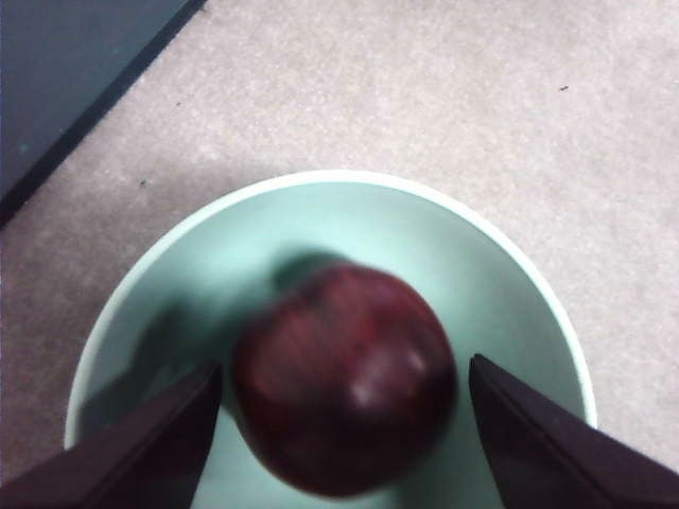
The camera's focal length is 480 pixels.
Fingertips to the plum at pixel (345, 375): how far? Approx. 0.021 metres
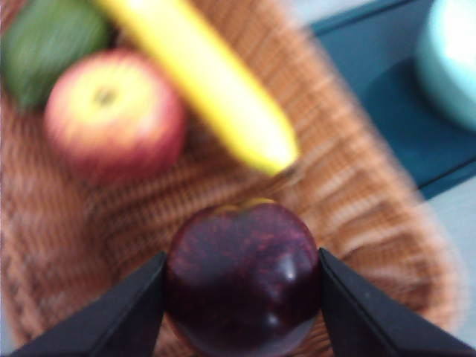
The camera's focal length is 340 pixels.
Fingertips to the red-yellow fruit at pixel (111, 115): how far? Approx. 0.096 metres
